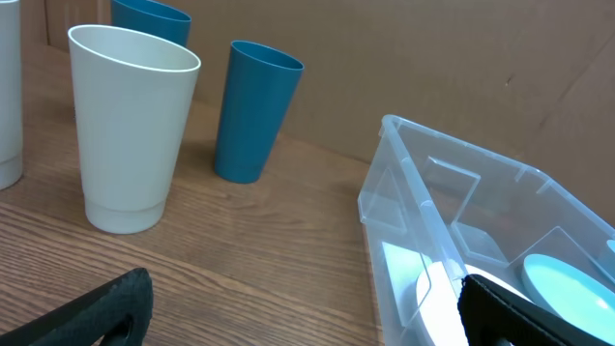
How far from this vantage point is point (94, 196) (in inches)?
10.49

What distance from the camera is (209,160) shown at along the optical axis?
44.3 centimetres

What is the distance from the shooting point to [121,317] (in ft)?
0.26

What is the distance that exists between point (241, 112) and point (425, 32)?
34.4cm

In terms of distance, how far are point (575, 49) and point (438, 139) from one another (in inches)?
11.32

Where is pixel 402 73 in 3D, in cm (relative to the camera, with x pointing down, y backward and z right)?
(-17.2, -54.3, 16.5)

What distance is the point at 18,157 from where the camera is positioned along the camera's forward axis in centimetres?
29.3

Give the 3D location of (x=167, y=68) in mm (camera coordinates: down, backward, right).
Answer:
(-93, -277, -123)

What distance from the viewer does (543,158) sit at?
59.0 centimetres

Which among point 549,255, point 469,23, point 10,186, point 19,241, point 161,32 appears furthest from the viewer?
point 469,23

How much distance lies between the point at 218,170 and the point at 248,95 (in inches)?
4.76

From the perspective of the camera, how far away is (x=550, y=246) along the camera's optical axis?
43.4cm

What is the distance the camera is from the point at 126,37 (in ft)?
0.86

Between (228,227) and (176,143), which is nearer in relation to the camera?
(176,143)

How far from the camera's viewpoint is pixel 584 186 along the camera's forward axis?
0.61m

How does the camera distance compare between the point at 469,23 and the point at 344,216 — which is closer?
the point at 344,216

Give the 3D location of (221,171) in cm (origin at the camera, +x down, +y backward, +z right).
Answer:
(-0.2, -41.7, -11.3)

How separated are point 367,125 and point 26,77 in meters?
0.55

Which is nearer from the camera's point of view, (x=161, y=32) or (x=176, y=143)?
(x=176, y=143)

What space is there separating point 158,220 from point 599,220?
1.701ft

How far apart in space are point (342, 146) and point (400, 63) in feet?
0.60

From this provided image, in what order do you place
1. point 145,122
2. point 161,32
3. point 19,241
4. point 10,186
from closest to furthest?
point 145,122, point 19,241, point 10,186, point 161,32

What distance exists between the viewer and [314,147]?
0.60 meters
